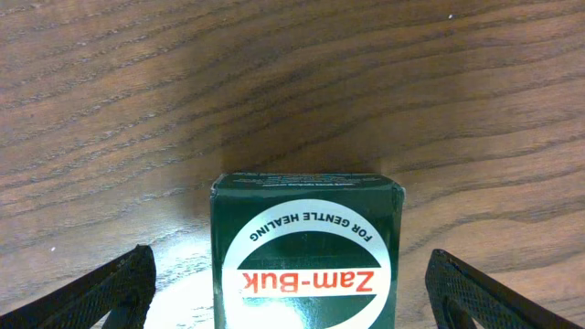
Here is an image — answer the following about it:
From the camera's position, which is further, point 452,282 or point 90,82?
point 90,82

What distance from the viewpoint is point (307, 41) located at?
4.38 inches

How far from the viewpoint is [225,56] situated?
0.111 meters

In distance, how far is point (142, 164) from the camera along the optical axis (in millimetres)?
116

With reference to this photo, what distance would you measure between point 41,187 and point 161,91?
0.062 meters

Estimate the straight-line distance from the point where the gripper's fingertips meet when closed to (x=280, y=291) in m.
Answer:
0.008

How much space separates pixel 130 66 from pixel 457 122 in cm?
12.8

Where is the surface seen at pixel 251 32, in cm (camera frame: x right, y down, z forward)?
(-1.4, -4.9, 11.0)

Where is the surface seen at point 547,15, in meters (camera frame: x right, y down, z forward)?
(0.098, -0.057, 0.113)

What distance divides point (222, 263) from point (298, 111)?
0.061m

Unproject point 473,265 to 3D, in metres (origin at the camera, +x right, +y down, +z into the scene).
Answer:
(0.079, 0.044, 0.127)

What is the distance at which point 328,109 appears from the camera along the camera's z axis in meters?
0.115

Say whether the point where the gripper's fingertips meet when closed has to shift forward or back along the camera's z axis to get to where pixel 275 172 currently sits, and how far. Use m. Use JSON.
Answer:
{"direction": "forward", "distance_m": 0.023}

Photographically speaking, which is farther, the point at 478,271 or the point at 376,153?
the point at 376,153

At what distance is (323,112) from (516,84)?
0.255 ft

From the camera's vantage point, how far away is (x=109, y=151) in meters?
0.115

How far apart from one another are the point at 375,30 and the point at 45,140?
133 millimetres

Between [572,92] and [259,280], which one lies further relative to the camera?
[572,92]

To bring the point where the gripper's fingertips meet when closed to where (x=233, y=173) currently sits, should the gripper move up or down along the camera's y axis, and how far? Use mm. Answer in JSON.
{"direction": "up", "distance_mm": 31}

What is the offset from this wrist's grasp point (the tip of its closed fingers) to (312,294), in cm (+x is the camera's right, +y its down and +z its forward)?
(0.7, 0.8, 0.2)

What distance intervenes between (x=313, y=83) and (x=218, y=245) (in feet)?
0.221

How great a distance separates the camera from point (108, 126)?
11.3 centimetres

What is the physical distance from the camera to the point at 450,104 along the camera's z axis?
0.382ft

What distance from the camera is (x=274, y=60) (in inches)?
4.40

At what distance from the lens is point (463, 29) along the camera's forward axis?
4.43 inches
